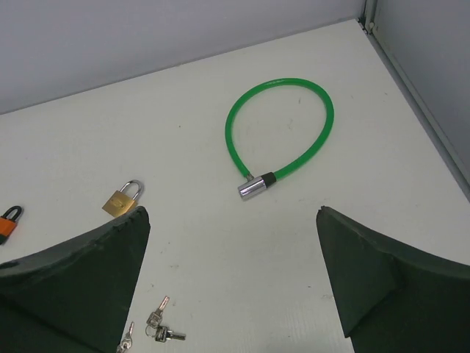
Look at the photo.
Q1. Compute the offset of the brass padlock from the fingertips (where they meet when closed) in the camera frame, x right, y down, z forward, in cm.
A1. (-18.8, 2.4, 31.6)

Q2. Measured from the gripper fingertips, where does the small silver key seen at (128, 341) sit? Use cm and the camera axes x right, y down, z forward, and give x, y, z.
A2. (-13.8, 19.3, 21.6)

